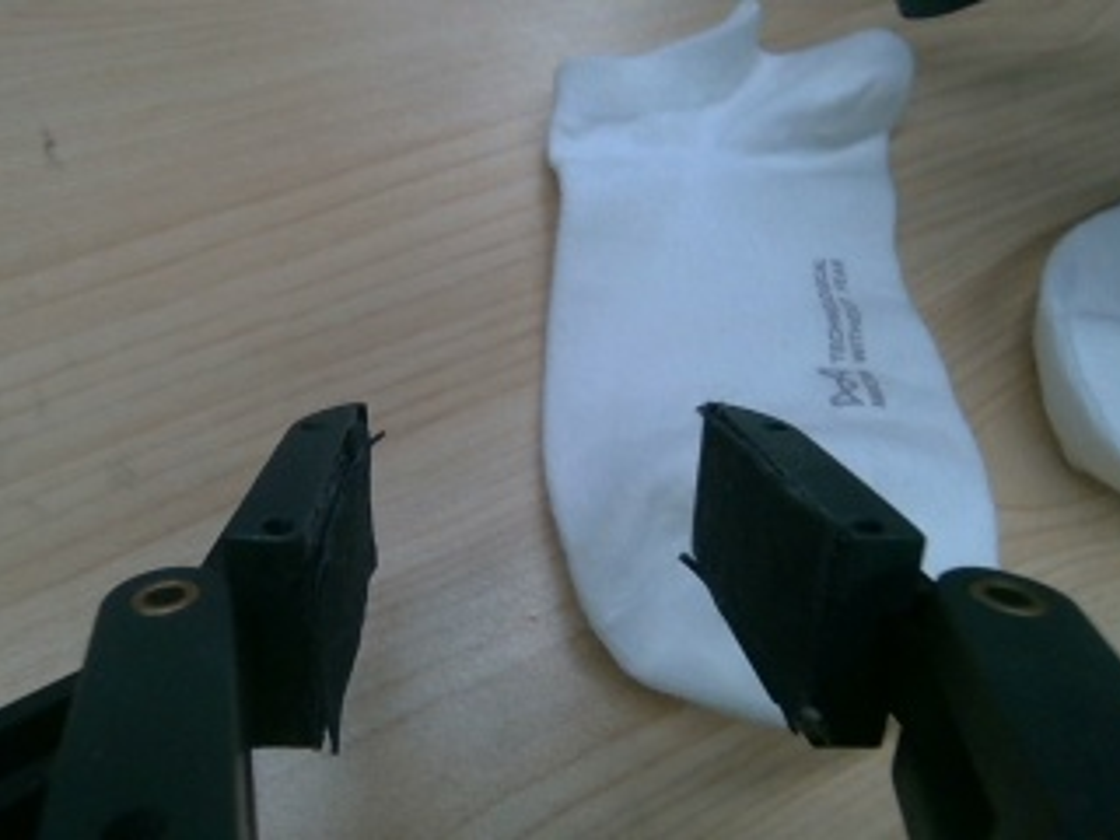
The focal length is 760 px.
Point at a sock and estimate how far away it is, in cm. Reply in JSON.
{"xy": [729, 299], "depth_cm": 16.5}
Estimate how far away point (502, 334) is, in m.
0.163
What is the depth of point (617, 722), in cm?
12.3
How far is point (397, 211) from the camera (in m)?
0.182
